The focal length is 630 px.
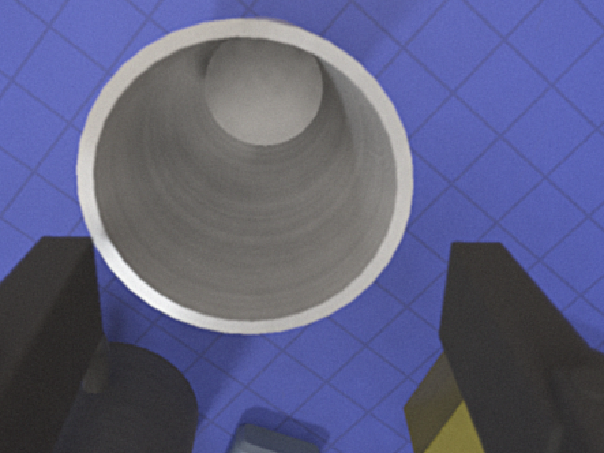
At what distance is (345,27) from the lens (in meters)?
0.204

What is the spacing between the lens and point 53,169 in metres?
0.222

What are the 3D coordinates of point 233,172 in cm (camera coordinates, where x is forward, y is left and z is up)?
(19.3, 2.1, 1.7)

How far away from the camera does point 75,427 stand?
0.209m

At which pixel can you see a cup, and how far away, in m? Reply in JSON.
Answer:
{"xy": [244, 176], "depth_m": 0.193}

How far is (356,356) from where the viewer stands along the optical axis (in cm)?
25.8

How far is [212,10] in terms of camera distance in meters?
0.200

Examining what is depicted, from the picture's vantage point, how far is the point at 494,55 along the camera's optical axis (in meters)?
0.208

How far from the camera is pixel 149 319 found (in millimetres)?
249

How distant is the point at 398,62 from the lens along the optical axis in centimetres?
20.9

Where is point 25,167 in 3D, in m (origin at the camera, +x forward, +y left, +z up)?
(0.221, 0.100, 0.021)
